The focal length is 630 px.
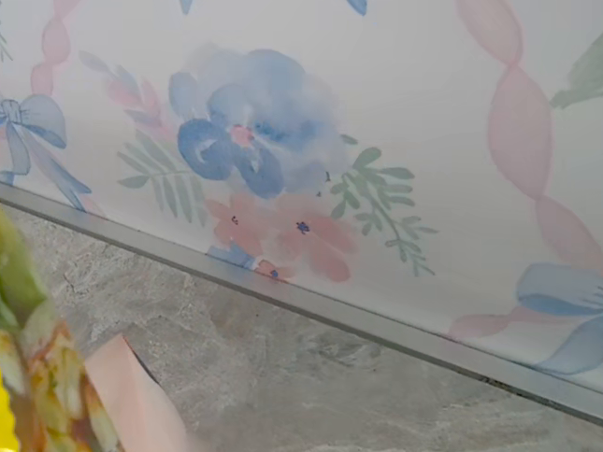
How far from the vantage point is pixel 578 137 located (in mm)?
490

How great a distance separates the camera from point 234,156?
1.944 ft

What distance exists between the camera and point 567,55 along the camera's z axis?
0.460 metres

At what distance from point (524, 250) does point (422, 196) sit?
0.266 feet

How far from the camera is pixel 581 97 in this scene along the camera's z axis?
1.551ft

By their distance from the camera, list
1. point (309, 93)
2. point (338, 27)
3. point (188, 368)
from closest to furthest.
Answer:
1. point (338, 27)
2. point (309, 93)
3. point (188, 368)

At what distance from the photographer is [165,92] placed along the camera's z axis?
57.4 cm

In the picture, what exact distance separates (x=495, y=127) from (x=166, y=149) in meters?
0.270

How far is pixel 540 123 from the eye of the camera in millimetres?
491

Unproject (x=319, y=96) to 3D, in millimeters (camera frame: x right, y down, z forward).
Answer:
(5, -87, 528)

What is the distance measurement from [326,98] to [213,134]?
10.8 centimetres

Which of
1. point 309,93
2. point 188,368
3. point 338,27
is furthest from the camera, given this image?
point 188,368

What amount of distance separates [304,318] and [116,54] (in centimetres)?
28.2

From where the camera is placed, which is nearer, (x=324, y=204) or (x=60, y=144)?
(x=324, y=204)

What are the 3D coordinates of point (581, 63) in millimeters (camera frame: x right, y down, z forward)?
(145, -80, 461)

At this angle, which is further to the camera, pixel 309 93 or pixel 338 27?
pixel 309 93

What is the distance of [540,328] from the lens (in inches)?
23.49

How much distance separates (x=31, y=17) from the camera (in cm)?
56.9

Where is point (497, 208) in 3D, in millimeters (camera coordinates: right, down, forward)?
(129, -6, 540)

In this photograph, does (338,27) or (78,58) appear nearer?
(338,27)

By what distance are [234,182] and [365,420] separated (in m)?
0.229

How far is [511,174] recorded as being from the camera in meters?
0.520

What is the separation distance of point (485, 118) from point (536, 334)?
19.4 cm
